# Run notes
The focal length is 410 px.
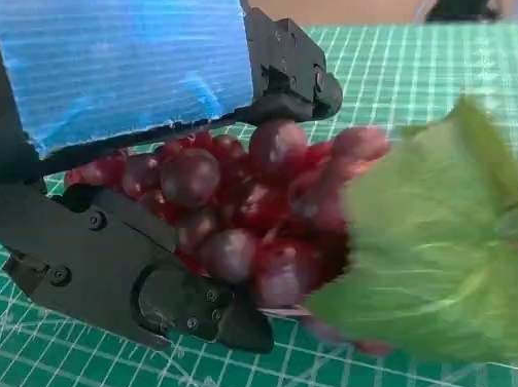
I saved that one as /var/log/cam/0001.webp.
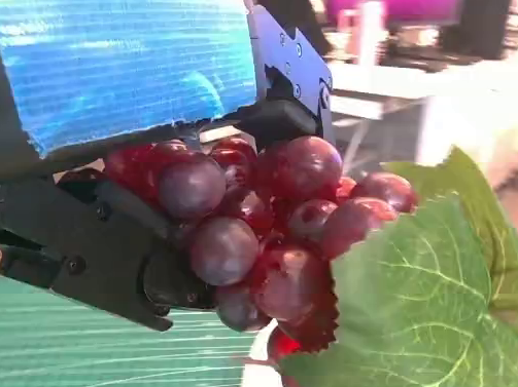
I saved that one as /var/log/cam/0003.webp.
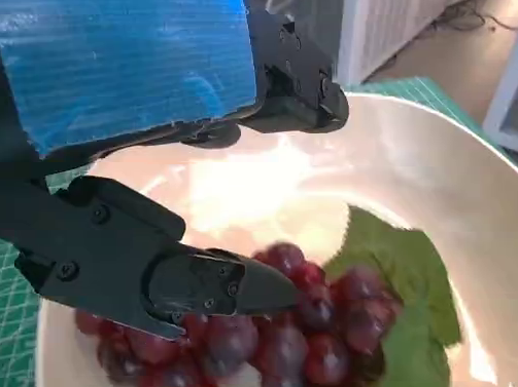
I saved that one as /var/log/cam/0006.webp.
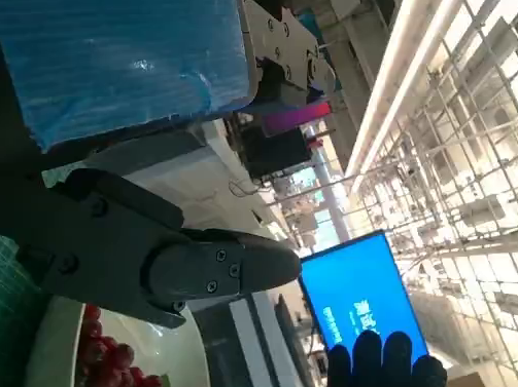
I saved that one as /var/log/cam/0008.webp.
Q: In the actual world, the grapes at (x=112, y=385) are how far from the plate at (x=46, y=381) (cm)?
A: 4.6 cm
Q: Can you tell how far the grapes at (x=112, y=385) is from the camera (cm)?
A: 28.1 cm
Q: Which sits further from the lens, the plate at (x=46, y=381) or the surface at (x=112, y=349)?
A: the surface at (x=112, y=349)
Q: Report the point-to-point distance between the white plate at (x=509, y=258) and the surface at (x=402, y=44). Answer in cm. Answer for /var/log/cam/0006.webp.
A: 212.5 cm
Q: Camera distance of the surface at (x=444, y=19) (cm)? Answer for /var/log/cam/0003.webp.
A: 163.1 cm
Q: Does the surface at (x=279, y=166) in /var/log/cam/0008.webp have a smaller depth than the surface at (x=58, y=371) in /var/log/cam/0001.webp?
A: no
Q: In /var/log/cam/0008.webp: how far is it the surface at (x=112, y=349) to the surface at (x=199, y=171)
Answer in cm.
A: 168.7 cm
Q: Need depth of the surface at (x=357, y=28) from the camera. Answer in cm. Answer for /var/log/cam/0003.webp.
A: 152.6 cm
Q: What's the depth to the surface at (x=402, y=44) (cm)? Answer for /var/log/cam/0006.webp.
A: 207.8 cm
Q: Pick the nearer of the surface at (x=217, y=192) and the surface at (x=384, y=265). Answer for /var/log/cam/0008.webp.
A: the surface at (x=384, y=265)
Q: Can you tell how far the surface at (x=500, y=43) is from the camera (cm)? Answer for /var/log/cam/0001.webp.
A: 26.4 cm
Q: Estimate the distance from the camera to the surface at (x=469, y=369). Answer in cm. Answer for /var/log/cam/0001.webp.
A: 12.0 cm
